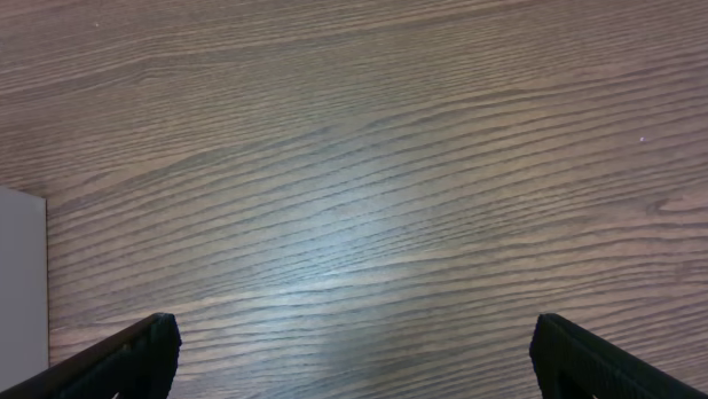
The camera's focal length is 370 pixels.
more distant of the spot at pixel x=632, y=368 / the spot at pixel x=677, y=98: spot at pixel x=677, y=98
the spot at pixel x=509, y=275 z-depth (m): 0.28
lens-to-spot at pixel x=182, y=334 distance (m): 0.28
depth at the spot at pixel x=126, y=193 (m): 0.30
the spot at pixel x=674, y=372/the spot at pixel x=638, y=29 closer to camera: spot at pixel x=674, y=372
